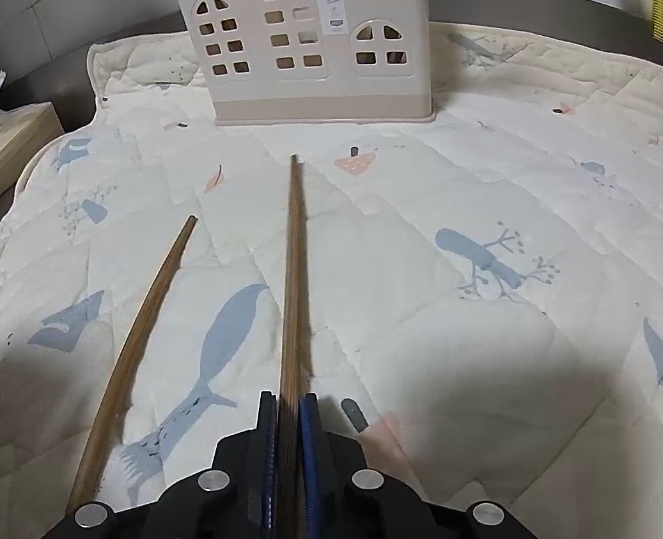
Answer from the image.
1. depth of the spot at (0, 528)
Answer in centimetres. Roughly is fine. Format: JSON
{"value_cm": 9}
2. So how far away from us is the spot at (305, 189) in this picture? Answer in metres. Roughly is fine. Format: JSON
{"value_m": 0.22}
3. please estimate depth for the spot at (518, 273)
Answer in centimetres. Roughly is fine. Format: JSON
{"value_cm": 16}
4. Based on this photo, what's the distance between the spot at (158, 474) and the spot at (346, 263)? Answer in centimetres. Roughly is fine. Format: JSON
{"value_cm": 12}
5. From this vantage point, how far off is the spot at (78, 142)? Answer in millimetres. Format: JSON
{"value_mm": 337}
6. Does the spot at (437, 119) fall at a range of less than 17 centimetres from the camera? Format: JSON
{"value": false}
